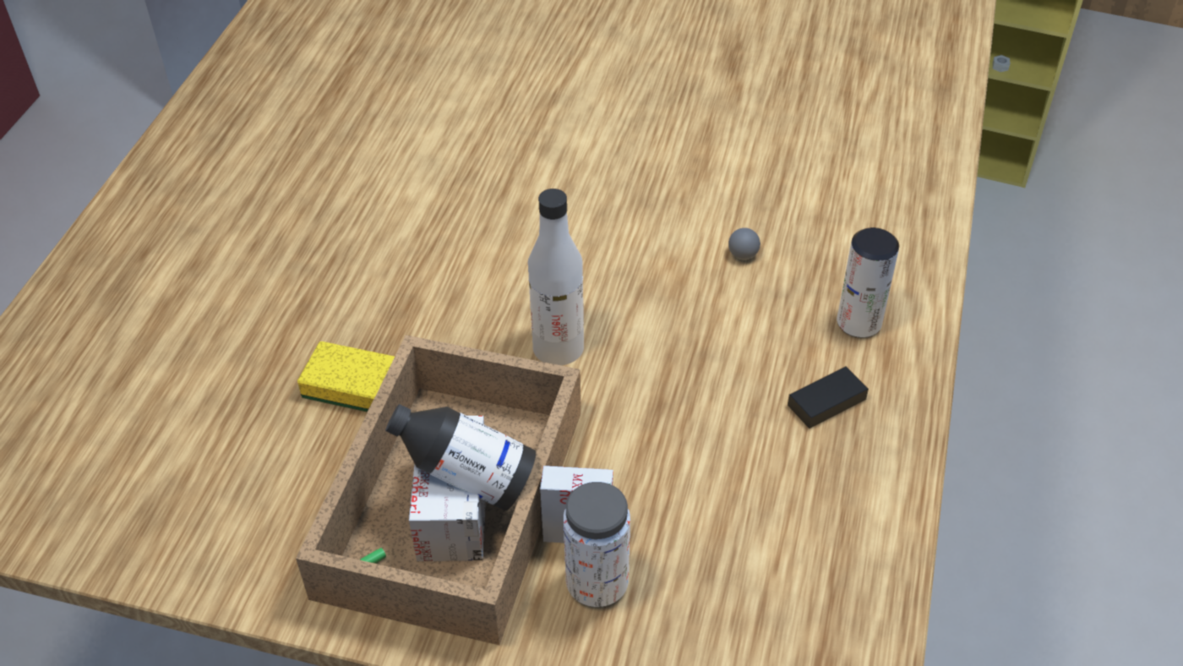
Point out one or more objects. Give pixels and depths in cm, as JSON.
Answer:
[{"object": "sponge", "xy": [343, 375], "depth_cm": 148.3}, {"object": "jar", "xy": [596, 543], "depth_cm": 122.9}]

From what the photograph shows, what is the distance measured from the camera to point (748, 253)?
5.327 ft

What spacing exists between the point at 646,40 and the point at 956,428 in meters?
0.994

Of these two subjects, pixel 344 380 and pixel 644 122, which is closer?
pixel 344 380

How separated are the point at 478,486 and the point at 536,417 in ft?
0.618

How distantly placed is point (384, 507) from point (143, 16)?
2432mm

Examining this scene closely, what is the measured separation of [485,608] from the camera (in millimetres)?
1241

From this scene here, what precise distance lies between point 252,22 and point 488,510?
0.985 meters

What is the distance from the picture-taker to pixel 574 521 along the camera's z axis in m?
1.224

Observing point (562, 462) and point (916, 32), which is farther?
point (916, 32)

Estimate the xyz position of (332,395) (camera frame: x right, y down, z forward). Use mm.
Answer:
(-289, 70, 1480)

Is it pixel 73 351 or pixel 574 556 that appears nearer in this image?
pixel 574 556

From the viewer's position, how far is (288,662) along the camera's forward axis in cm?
215.4

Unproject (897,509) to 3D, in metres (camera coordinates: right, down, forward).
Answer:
(0.322, 0.185, 1.391)

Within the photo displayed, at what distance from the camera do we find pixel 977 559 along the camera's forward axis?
7.467 ft

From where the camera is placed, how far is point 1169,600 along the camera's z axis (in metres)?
2.219

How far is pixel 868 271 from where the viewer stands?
147.4cm

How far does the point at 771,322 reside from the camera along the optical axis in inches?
61.99
